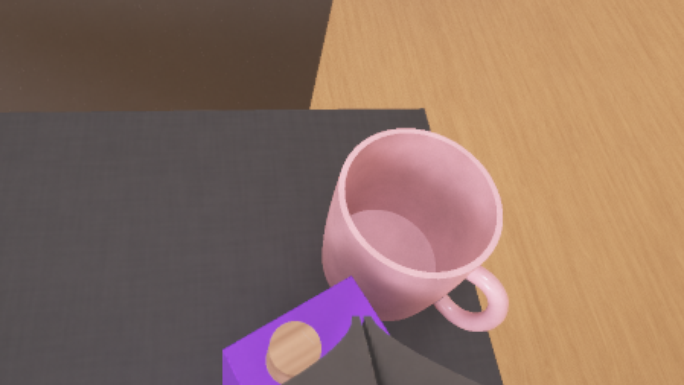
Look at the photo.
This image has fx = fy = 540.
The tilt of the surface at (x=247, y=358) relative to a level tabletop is 0°.
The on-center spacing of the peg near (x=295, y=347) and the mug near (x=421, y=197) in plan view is 0.101 m.
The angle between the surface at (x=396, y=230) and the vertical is 90°.
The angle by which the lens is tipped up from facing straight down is 31°.
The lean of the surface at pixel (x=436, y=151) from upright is 0°.
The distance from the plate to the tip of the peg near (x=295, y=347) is 0.021 m.
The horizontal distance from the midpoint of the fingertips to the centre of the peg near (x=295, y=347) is 0.016 m.
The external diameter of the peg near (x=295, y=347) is 0.020 m.
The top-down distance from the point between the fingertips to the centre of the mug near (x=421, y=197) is 0.102 m.
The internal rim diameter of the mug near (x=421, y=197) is 0.079 m.
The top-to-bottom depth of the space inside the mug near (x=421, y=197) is 0.083 m.
